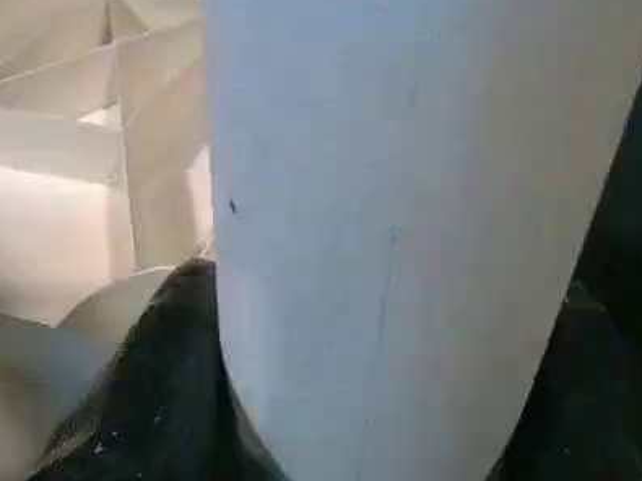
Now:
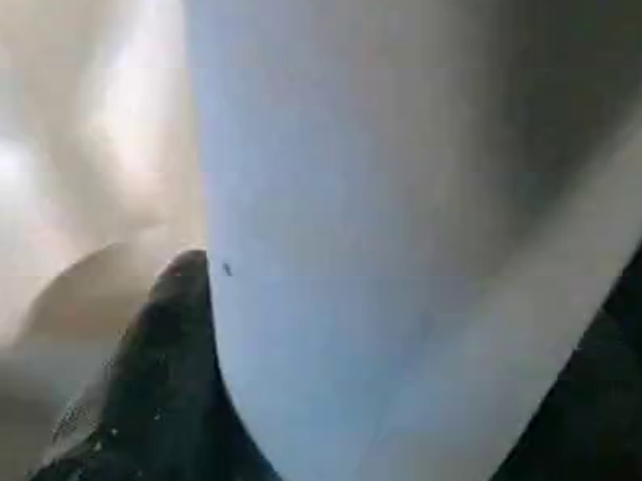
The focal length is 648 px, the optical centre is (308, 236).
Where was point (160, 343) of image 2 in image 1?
on the gripper
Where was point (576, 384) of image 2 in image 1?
on the gripper
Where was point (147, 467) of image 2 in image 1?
on the gripper
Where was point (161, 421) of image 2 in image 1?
on the gripper
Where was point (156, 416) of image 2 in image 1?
on the gripper
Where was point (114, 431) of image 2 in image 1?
on the gripper
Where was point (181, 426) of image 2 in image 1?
on the gripper
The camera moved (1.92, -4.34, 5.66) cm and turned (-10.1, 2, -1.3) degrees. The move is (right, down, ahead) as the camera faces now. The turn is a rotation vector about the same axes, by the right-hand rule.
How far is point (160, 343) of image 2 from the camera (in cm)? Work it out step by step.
Match in image 1: it moves with the camera, so can't triangulate
Depth ≈ 7.3 cm
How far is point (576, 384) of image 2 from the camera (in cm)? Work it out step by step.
Match in image 1: it moves with the camera, so can't triangulate
Depth ≈ 7.3 cm
